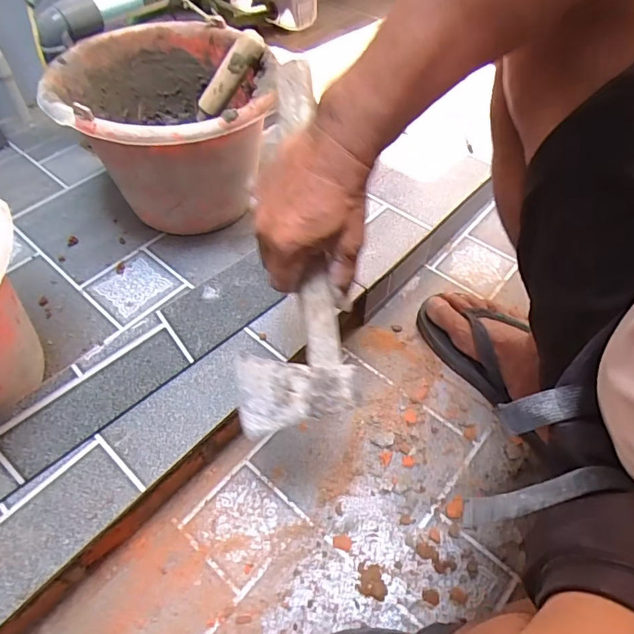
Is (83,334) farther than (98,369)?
Yes

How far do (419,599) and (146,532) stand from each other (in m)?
0.297

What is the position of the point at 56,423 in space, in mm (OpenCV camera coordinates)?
(-265, 109, 481)

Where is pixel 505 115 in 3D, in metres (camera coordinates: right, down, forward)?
(0.158, -0.169, 0.395)

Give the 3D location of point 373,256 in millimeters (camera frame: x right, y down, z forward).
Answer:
(78, -83, 649)

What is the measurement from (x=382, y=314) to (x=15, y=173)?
646 mm

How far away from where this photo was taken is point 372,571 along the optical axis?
1.621 feet

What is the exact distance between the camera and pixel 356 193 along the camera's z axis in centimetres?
35.8

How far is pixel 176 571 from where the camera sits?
497mm

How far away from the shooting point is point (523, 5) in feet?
0.959

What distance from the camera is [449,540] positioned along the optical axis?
19.99 inches

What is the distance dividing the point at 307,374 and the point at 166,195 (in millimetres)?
336

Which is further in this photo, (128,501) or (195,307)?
(195,307)

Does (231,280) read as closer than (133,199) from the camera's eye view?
Yes

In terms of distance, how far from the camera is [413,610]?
0.473 m

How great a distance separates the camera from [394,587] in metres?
0.485

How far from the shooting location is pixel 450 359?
632mm

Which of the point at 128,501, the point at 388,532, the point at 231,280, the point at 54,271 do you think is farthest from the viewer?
the point at 54,271

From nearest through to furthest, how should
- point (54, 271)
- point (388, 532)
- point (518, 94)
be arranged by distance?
point (518, 94)
point (388, 532)
point (54, 271)

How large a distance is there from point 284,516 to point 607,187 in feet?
1.449

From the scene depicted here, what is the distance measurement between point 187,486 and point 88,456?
0.387 ft

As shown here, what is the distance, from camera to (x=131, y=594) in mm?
485

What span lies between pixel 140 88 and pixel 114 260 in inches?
10.56
